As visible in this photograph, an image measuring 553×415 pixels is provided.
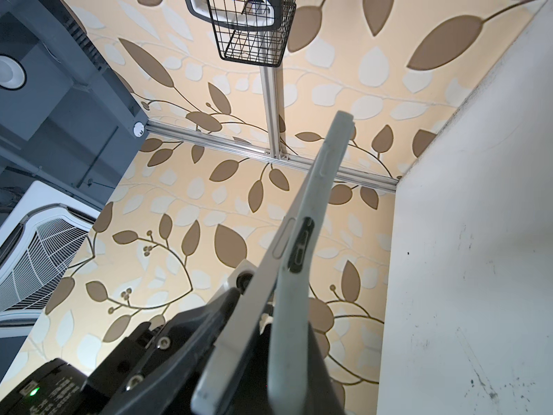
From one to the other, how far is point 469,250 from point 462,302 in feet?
0.229

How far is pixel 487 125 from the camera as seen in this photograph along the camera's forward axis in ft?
1.151

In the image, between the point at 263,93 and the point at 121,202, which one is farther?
the point at 121,202

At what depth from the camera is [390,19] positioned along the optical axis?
38.9 centimetres

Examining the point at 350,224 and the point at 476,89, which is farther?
the point at 350,224

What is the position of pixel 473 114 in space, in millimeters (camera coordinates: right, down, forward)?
(348, -152, 394)

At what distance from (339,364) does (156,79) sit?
0.898 meters

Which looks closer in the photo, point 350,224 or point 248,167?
point 350,224

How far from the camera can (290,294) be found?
2.97 inches

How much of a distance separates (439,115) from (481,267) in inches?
13.85

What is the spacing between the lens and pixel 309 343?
3.21 inches

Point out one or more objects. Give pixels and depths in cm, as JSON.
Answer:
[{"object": "pale green phone case", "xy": [291, 317], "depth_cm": 7.2}]

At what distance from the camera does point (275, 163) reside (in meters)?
0.830

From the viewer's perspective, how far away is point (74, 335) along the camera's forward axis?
660 mm

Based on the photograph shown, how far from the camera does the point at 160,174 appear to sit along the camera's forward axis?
2.736 ft

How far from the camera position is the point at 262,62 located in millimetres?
344

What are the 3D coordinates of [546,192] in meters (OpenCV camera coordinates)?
(0.285, -0.015, 0.234)

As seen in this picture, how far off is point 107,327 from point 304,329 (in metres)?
0.808
